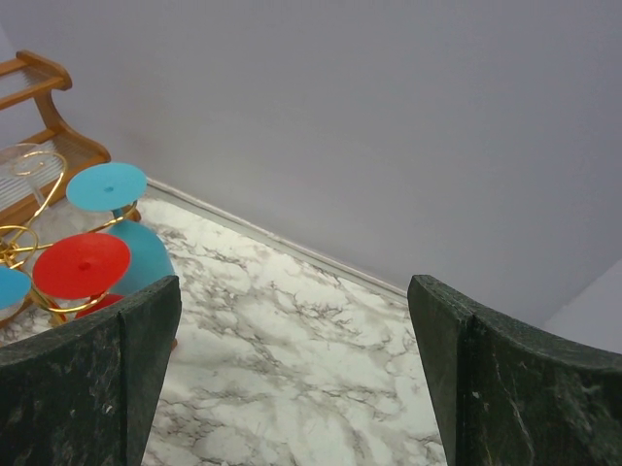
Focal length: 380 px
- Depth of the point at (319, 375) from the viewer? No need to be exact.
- 645mm
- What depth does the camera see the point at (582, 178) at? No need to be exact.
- 515mm
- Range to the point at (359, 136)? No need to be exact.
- 614mm
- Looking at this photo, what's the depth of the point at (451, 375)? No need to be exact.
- 107mm
